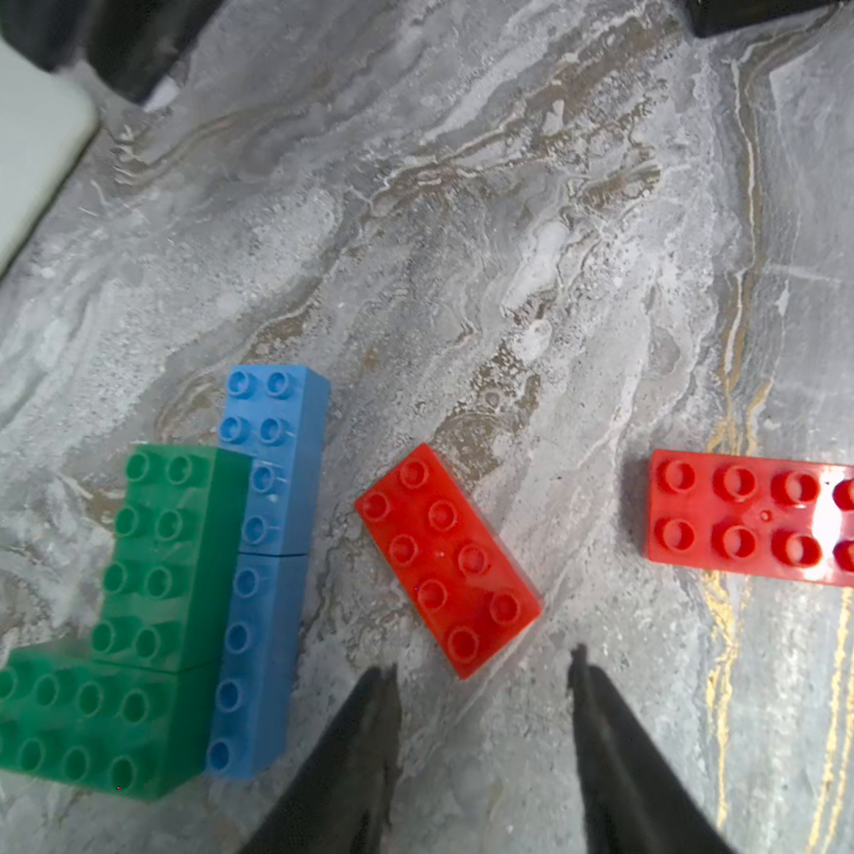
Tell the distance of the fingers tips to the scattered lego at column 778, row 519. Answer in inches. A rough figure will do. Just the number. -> 4
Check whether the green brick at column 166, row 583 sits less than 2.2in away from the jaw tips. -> no
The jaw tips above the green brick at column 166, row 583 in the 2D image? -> no
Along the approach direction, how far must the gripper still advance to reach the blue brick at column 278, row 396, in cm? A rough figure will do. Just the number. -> 10
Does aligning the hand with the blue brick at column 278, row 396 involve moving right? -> no
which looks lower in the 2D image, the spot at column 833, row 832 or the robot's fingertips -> the spot at column 833, row 832
